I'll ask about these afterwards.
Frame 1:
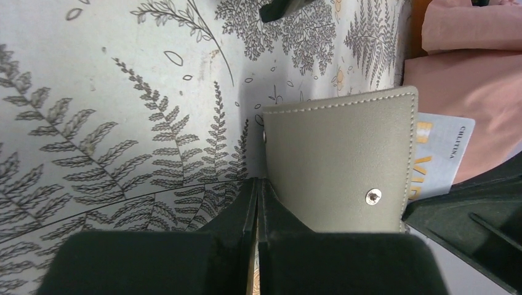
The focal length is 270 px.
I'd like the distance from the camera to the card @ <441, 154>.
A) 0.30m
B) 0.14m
B
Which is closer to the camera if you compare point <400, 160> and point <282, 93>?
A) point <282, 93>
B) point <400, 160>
B
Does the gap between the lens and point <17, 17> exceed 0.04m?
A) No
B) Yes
B
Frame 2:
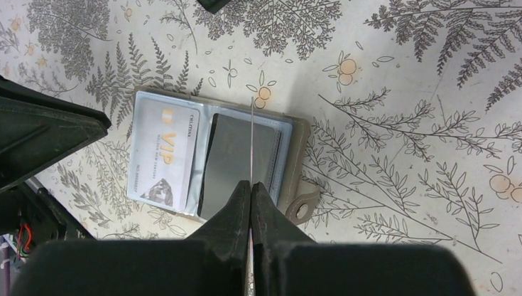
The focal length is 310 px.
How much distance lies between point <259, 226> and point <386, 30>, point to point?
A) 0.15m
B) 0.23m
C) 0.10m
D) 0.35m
A
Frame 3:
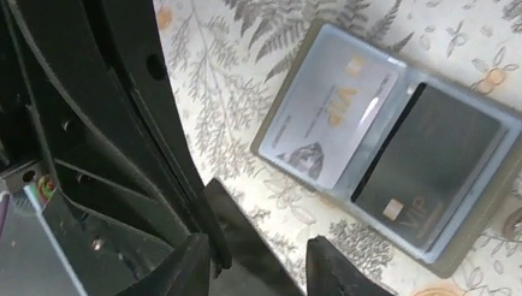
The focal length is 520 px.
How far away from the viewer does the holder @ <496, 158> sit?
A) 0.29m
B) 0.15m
A
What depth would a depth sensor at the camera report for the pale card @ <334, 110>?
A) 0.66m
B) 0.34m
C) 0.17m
B
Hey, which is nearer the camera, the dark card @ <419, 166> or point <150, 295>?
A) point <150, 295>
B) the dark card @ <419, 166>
A
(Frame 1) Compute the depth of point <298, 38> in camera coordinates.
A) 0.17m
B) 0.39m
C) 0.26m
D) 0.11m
A
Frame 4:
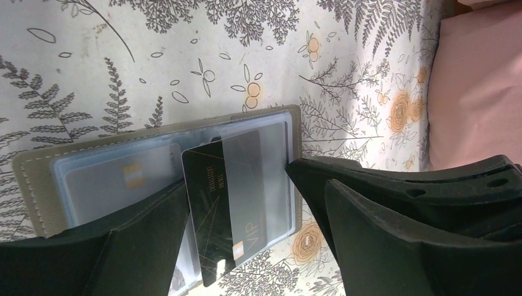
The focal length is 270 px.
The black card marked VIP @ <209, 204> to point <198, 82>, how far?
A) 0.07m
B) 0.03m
A
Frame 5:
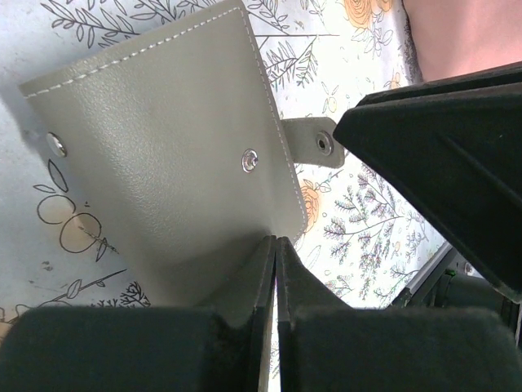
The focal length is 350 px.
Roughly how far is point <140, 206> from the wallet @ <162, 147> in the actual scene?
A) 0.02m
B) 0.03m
A
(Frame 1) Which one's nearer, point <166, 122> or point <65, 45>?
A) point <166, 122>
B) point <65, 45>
B
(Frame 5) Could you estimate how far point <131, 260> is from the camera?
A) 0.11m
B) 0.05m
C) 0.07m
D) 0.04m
A
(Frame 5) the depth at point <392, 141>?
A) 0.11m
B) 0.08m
A
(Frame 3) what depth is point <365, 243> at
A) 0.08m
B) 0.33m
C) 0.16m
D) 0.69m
B
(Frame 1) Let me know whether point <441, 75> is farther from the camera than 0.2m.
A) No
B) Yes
B
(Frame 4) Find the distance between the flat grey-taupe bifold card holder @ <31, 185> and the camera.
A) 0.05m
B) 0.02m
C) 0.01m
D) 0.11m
D
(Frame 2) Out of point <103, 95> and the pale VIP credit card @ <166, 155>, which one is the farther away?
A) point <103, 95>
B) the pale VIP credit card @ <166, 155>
A
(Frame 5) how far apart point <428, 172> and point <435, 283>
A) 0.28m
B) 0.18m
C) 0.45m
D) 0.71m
A
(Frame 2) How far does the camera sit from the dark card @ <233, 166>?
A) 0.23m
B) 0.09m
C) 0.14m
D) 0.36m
A
